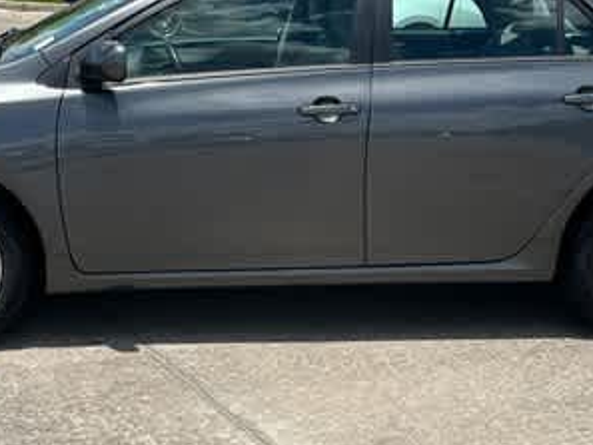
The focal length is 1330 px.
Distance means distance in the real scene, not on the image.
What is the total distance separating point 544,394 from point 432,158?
104cm

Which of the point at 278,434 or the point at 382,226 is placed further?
the point at 382,226

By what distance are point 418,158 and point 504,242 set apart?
1.77 ft

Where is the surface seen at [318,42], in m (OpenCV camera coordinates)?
(0.09, -0.73, 5.40)

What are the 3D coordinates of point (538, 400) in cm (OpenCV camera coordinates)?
(90, 66, 497)

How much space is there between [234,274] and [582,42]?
175 centimetres

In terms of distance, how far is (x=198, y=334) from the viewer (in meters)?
5.65

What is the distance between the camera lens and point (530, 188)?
549cm

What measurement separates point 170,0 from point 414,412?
1896 millimetres

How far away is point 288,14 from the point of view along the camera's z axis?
5.40 metres

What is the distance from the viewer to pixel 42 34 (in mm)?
5642

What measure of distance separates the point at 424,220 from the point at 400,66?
2.08 ft

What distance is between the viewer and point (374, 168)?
17.5 ft

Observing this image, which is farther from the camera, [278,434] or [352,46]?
[352,46]

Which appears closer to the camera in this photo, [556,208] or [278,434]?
[278,434]

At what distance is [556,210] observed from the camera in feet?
18.2

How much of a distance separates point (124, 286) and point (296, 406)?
94cm

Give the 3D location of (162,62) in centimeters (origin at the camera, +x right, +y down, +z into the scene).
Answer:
(-54, -64, 529)

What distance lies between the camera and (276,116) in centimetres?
526

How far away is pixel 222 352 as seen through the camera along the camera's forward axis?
542cm

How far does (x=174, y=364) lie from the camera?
5247 millimetres
